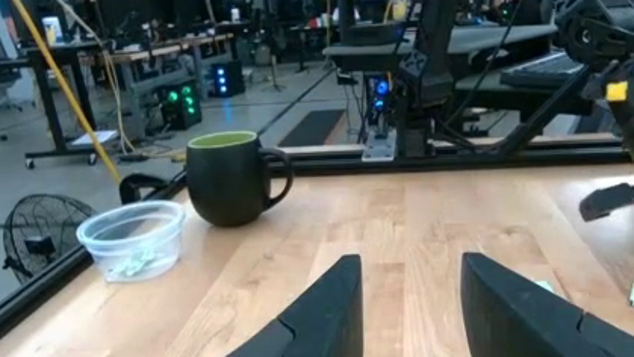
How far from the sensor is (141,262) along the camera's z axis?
517 millimetres

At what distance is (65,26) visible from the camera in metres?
3.755

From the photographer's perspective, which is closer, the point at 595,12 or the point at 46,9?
the point at 595,12

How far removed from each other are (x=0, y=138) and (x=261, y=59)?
2.708 meters

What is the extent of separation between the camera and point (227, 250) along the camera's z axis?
0.563 m

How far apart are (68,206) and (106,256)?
1.345m

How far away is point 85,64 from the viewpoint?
380.6 centimetres

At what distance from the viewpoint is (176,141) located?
4065 millimetres

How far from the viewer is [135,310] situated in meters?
0.466

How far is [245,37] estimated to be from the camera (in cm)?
528.6

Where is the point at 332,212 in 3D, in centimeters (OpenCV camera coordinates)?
(2.1, 4.4, 63.3)

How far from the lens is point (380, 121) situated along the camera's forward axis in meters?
0.821

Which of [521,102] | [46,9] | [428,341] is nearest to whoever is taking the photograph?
[428,341]

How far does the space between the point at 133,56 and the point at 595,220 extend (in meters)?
3.700

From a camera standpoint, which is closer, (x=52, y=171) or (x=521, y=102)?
(x=521, y=102)

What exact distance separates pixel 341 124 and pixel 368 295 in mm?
3255

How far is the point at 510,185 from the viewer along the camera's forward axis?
646 mm

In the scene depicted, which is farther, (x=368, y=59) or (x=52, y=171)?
(x=52, y=171)

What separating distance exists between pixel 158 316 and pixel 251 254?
126mm

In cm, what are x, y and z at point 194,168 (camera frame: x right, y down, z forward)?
(-14.2, -1.1, 59.2)

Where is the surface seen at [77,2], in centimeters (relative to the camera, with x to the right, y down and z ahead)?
(-170.1, -126.3, 367.2)

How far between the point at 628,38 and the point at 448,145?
0.378 metres

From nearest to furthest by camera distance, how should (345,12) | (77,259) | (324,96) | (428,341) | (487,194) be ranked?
(428,341), (77,259), (487,194), (345,12), (324,96)
